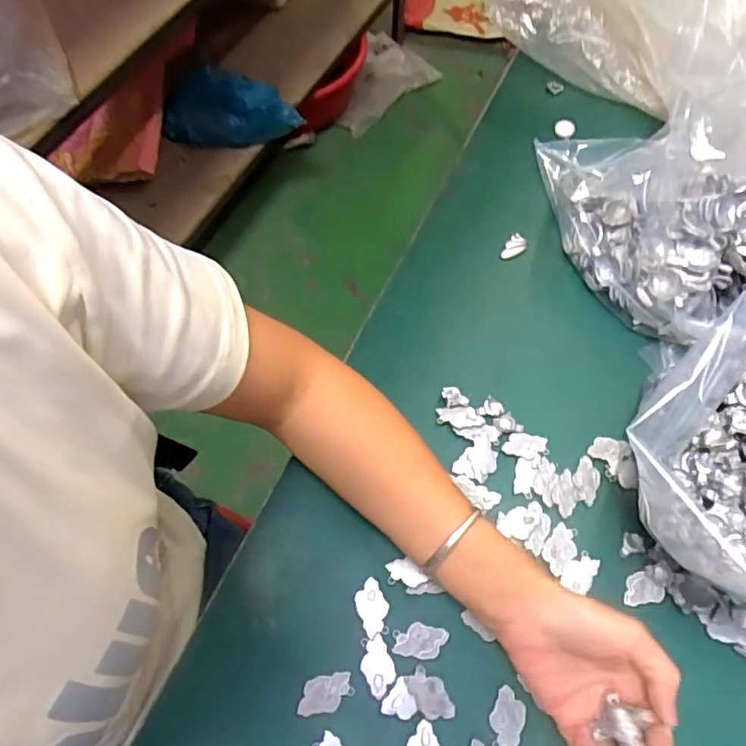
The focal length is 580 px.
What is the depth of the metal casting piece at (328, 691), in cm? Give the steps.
Edges: (301, 694), (352, 694)
Actual size ≈ 3.4 cm
Apparent size = 352 - 301 = 51 px
Distance = focal length * actual size / apparent size = 580 * 3.4 / 51 = 38.7 cm
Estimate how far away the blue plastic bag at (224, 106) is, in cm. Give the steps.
Edges: (164, 108), (303, 121)
Actual size ≈ 30.5 cm
Apparent size = sqrt((303 - 164)^2 + (121 - 108)^2) = 140 px
Distance = focal length * actual size / apparent size = 580 * 30.5 / 140 = 126.4 cm
